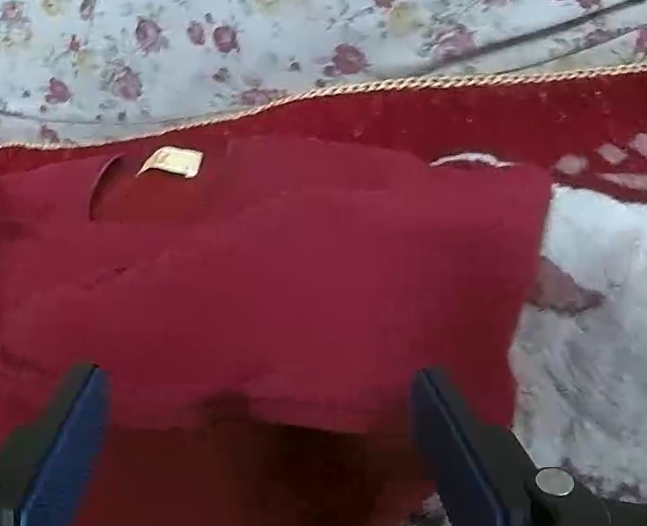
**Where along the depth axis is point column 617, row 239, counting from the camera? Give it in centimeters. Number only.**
23.1

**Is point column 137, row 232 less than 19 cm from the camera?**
No.

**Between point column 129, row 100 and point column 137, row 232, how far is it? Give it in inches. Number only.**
7.1

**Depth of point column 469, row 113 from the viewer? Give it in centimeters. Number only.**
33.8

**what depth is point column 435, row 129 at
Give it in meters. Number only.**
0.338

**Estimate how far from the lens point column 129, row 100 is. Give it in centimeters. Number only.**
41.7

